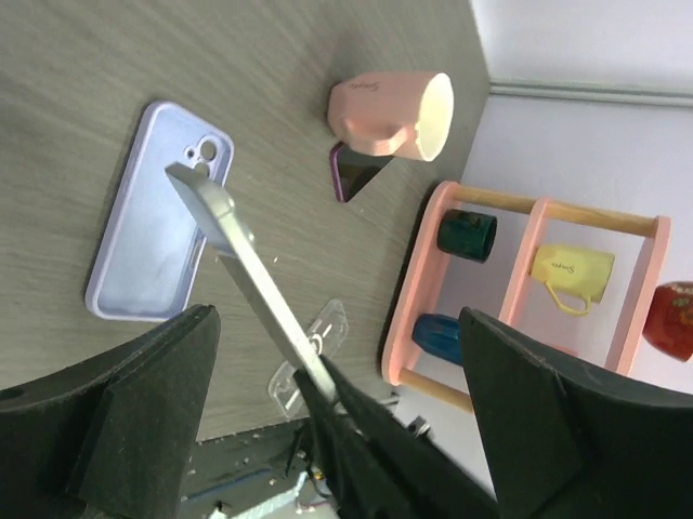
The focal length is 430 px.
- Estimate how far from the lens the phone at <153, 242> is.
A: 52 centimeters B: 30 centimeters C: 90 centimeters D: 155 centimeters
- B: 30 centimeters
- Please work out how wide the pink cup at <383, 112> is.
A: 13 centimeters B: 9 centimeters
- A: 13 centimeters
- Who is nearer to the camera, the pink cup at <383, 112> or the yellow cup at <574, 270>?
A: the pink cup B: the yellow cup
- A: the pink cup
